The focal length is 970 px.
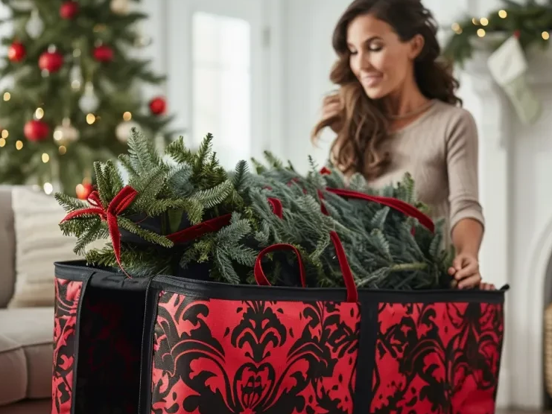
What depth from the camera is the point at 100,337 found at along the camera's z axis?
5.00ft

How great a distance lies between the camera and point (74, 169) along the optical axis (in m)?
4.67

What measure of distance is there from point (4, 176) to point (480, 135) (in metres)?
2.24

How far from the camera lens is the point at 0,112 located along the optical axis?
467 centimetres

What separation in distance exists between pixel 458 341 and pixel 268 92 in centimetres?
478

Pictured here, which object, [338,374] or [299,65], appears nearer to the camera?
[338,374]

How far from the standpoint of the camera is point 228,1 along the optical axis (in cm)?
594

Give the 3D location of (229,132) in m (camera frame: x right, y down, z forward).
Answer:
(-0.28, -0.46, 5.97)

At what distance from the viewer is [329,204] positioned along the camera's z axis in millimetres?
1590

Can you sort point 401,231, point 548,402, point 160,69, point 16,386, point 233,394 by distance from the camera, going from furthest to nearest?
point 160,69, point 548,402, point 16,386, point 401,231, point 233,394

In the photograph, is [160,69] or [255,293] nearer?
[255,293]

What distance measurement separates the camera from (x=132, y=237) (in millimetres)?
1436

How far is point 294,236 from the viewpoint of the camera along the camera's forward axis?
1479 millimetres

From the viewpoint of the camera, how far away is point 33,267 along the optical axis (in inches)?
121

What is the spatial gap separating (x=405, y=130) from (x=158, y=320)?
3.10 ft

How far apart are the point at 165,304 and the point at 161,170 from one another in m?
0.20

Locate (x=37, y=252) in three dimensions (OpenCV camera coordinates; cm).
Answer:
(-75, 14, 308)

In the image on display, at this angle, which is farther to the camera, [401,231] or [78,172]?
[78,172]

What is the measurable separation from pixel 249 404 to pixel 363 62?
980 millimetres

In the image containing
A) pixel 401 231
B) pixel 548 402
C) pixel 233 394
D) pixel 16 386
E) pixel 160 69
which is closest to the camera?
pixel 233 394

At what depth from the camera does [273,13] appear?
624 cm

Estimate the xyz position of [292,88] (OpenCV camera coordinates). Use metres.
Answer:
(0.11, -0.76, 6.28)

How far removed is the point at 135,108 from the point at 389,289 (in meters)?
3.48
